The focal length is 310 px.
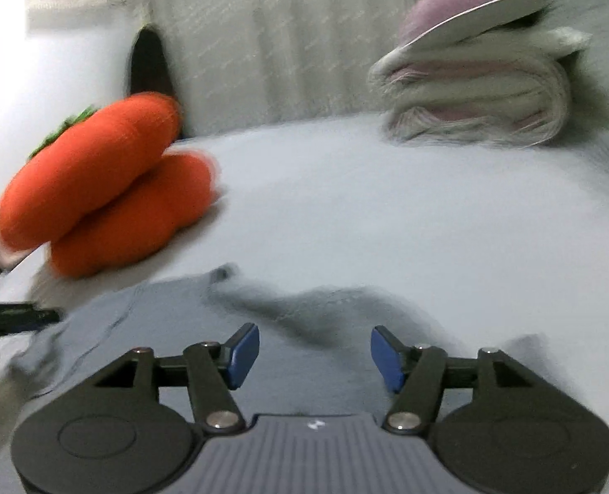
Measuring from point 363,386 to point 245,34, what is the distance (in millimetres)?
2229

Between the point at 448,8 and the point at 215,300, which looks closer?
the point at 215,300

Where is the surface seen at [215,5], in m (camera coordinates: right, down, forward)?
(-0.639, -1.700, 1.616)

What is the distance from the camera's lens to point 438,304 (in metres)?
0.23

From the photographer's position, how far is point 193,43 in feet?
5.84

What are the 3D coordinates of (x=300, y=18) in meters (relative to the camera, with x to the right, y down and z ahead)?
(-0.042, -1.512, 1.632)

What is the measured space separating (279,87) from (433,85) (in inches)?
60.92

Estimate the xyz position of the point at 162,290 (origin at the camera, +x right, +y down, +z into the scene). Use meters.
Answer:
(-0.160, 0.048, 0.320)

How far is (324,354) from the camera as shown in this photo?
211 millimetres

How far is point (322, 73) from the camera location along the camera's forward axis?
5.976ft

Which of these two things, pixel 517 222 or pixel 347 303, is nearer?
pixel 347 303

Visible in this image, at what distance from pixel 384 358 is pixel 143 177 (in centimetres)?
43.1

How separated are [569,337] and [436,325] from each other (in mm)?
111

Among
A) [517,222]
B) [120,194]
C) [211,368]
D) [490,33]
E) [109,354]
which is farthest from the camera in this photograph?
[490,33]

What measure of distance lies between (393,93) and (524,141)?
0.32m

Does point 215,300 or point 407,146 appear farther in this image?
point 407,146

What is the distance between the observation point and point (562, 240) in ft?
0.83

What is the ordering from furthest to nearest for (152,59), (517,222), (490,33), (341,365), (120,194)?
(152,59) > (490,33) > (120,194) > (517,222) > (341,365)

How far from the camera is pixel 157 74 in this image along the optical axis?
5.889 ft

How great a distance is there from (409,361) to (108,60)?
7.983 feet

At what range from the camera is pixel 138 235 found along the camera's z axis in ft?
1.22

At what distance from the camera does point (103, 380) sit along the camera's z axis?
0.212 ft

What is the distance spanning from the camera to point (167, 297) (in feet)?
1.00
